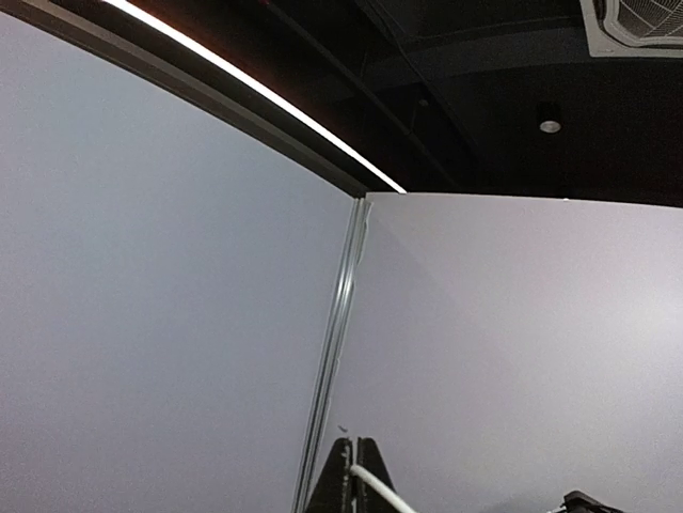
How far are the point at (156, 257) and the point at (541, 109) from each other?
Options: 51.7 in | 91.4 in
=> 91.4 in
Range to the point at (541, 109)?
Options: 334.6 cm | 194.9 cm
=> 194.9 cm
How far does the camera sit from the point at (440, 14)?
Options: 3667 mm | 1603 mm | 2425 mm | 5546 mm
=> 1603 mm
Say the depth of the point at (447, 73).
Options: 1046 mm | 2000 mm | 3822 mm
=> 2000 mm
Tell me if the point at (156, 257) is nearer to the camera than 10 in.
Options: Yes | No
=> No
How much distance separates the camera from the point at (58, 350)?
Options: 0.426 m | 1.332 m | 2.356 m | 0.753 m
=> 0.426 m
